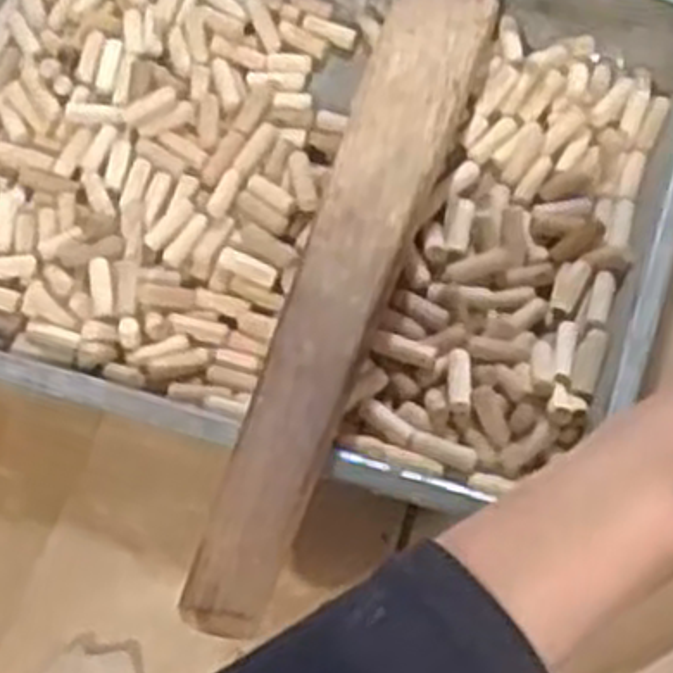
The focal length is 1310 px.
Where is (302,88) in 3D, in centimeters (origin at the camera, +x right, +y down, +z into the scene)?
(-1.7, -13.0, 70.3)

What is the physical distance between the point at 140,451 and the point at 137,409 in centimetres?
5.1

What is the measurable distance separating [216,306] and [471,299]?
0.12 metres

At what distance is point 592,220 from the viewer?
0.65 meters

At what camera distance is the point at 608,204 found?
0.65m

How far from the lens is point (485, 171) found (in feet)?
2.20

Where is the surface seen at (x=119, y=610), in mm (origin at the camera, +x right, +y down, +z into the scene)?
(-100, 126, 602)

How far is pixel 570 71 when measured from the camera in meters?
0.69

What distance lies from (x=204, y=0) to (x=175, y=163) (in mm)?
100

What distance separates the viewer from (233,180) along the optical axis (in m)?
0.67

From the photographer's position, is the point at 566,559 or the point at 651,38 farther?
the point at 651,38

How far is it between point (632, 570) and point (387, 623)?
58mm

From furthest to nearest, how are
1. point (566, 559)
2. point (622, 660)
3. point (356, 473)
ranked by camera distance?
point (356, 473) → point (622, 660) → point (566, 559)

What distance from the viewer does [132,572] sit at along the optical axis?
0.61 meters

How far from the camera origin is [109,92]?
0.70m

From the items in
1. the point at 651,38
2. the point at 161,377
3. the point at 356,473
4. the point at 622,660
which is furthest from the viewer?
the point at 651,38

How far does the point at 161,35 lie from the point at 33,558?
285mm

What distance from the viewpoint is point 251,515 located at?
0.52m

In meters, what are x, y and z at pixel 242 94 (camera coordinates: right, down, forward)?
(-0.049, -0.126, 0.694)

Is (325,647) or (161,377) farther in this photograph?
(161,377)

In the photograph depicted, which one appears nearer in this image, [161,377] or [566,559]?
[566,559]

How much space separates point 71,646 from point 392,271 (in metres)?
0.22

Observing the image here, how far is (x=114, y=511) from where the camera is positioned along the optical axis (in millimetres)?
617
